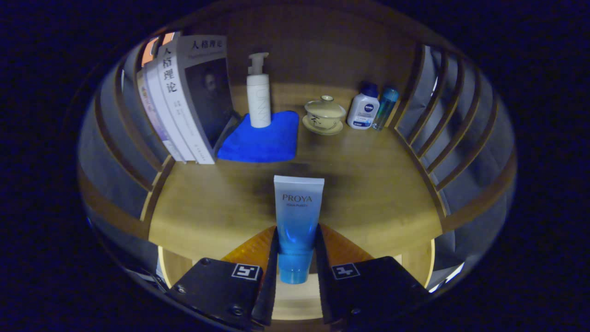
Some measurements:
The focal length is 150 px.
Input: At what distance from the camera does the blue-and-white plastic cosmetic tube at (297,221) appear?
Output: 123 millimetres
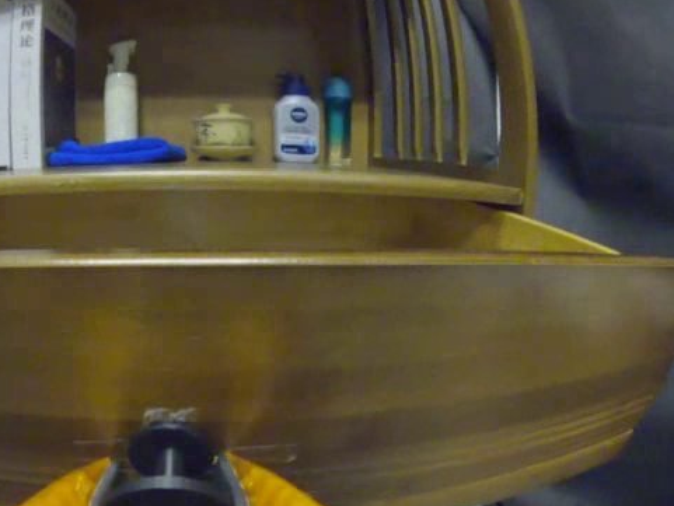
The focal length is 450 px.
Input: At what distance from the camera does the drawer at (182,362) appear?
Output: 126 millimetres
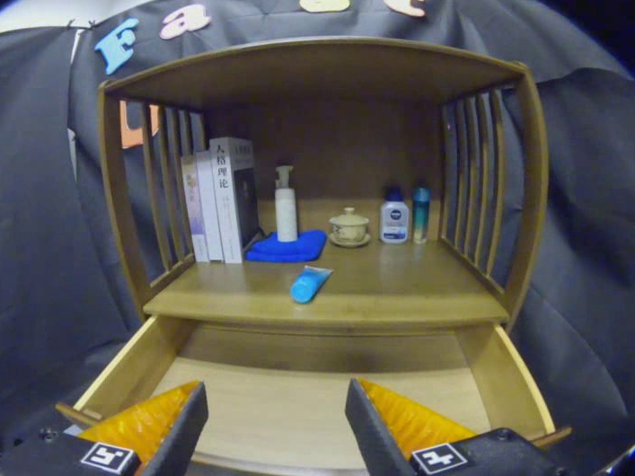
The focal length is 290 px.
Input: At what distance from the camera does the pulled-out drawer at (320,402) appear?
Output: 318 millimetres
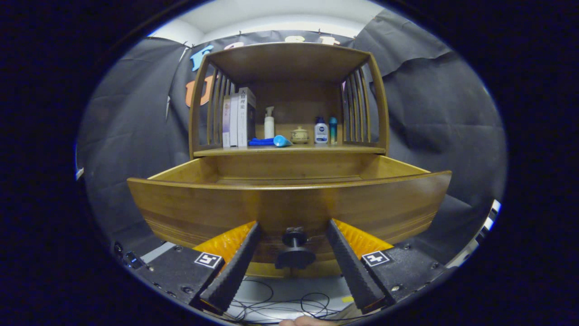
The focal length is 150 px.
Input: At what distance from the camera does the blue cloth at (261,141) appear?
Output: 530 millimetres
